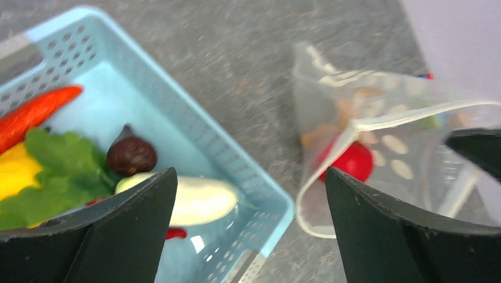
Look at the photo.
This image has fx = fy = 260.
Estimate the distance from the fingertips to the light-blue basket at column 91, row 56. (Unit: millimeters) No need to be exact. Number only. 253
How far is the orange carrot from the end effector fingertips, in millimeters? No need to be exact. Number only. 243
